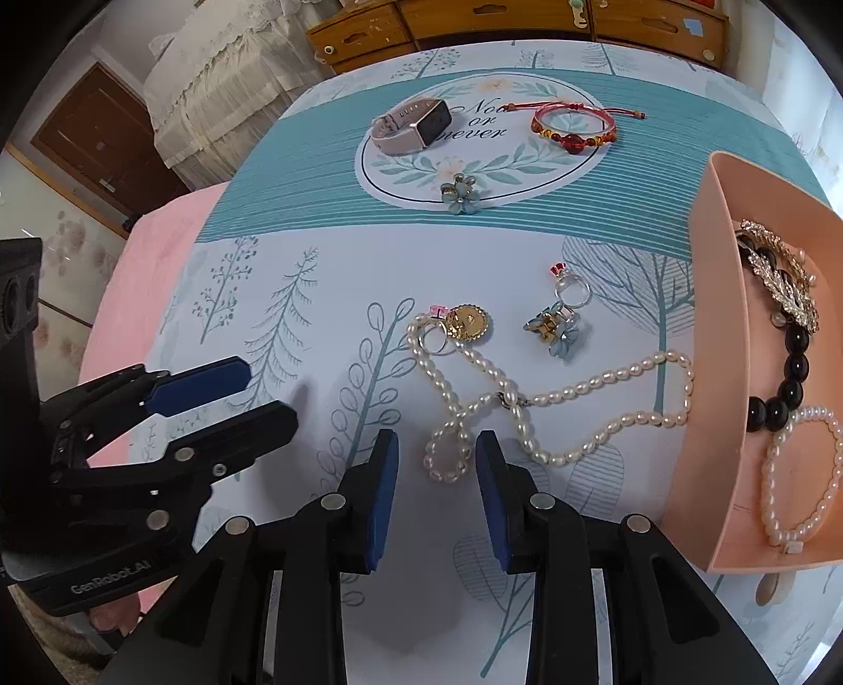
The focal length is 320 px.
the gold round pendant measured width - 2 cm
distance camera to the watch - 18 cm
range the watch at (411, 127) to the gold round pendant at (467, 322) - 16 cm
the gold round pendant depth value - 15 cm
